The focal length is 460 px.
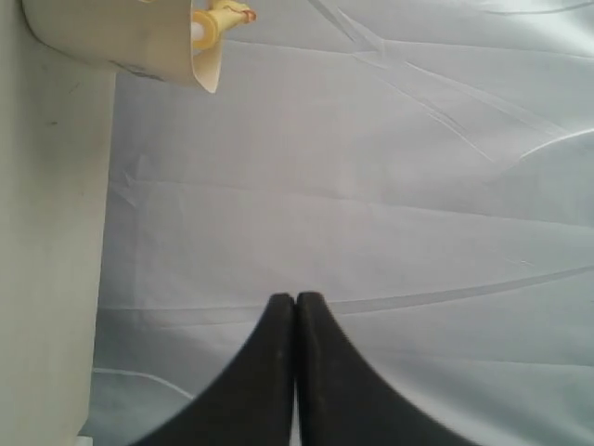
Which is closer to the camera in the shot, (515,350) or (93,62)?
(93,62)

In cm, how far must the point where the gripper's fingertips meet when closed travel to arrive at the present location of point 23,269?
41.8

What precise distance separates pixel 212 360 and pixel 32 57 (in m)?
0.57

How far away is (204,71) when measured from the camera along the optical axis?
601 millimetres

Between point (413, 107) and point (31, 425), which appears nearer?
point (31, 425)

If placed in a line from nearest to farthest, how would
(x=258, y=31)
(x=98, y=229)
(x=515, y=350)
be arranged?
(x=98, y=229) < (x=258, y=31) < (x=515, y=350)

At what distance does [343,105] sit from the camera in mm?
784

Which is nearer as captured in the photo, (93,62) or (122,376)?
(93,62)

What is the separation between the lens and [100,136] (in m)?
0.61

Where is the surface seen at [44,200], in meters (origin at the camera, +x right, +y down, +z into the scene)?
(-0.256, -0.004, 0.470)

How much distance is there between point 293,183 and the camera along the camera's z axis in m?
0.79

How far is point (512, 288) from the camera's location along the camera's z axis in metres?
0.82

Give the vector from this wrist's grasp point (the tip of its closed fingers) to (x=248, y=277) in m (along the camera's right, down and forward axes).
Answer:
(-0.082, 0.097, 0.679)

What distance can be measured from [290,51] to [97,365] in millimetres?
634

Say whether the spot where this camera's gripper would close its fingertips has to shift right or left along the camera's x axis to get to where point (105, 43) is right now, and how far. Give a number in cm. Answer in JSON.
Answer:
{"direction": "left", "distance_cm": 16.3}

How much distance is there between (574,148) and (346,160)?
1.309 feet

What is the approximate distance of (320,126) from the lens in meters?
0.79

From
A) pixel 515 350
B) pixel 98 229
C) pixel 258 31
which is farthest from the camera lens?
pixel 515 350

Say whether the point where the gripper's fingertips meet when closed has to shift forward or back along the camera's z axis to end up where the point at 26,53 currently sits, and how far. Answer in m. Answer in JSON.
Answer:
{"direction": "forward", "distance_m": 0.282}

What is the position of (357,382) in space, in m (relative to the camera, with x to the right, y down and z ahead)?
(0.010, 0.029, 0.075)

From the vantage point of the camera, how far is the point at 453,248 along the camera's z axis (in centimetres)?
81.4

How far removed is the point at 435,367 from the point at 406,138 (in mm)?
412

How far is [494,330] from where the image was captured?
0.83 m

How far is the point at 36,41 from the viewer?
41.8 centimetres

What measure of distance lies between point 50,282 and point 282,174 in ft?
1.31

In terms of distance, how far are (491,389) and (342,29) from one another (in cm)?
68.9

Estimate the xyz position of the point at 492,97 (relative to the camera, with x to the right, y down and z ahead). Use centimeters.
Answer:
(33.8, -18.3, 79.3)
